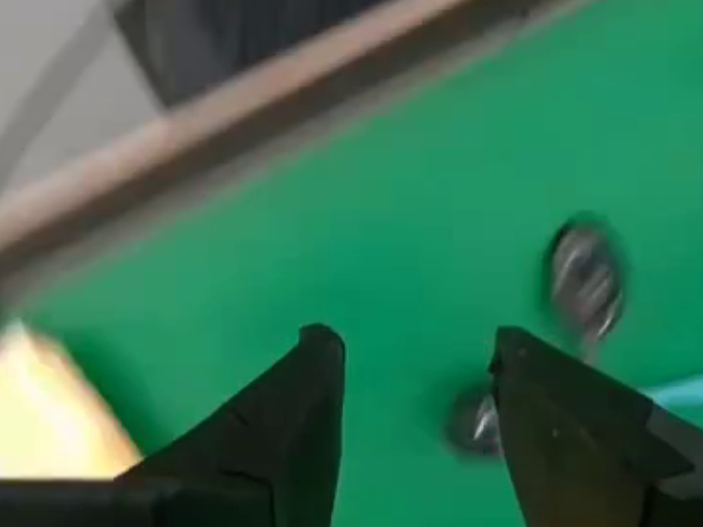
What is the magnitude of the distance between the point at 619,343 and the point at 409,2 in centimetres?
18.0

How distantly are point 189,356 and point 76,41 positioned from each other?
0.510 feet

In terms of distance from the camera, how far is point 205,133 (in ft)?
0.871

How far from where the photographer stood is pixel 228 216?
27.7 cm

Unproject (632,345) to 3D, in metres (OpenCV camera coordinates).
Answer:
(0.128, 0.037, 0.281)

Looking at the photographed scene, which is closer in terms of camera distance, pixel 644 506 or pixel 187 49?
pixel 644 506

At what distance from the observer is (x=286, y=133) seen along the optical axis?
275 mm

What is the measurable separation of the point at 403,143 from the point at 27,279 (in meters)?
0.175

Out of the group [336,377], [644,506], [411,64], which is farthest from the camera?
[411,64]

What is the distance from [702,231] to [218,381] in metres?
0.230

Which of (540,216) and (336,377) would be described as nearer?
(336,377)

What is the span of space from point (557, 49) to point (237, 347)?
19.9 centimetres

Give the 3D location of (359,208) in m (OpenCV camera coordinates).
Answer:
(0.004, -0.025, 0.279)

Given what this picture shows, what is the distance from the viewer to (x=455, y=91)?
0.282 metres

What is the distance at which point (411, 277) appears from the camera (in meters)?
0.279

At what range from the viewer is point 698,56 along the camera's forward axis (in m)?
0.286

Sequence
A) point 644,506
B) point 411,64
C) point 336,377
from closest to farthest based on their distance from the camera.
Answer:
point 644,506 → point 336,377 → point 411,64

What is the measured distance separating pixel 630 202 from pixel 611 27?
0.082m

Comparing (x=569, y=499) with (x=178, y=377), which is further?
(x=178, y=377)

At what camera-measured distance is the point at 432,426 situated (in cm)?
27.7

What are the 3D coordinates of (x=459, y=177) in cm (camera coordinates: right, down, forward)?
(4.9, -3.9, 28.1)

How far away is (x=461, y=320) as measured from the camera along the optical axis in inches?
10.98

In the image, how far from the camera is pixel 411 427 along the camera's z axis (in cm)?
27.7
